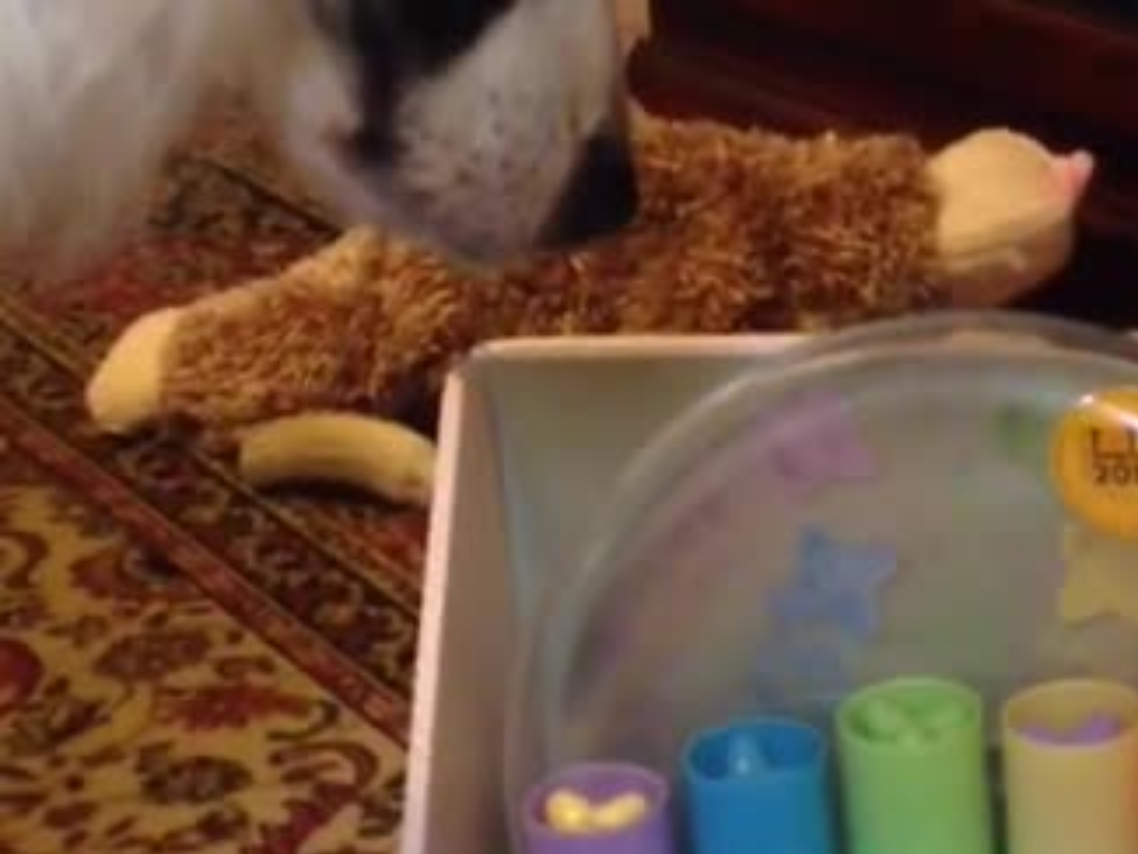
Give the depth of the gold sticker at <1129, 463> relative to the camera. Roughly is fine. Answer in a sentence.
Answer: In camera coordinates, the gold sticker at <1129, 463> has a depth of 1.4 m.
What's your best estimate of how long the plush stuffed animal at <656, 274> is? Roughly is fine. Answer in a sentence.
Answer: In real life, the plush stuffed animal at <656, 274> is about 0.4 m long.
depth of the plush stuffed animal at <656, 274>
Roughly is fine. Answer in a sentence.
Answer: The distance from the camera to the plush stuffed animal at <656, 274> is 1.8 m.
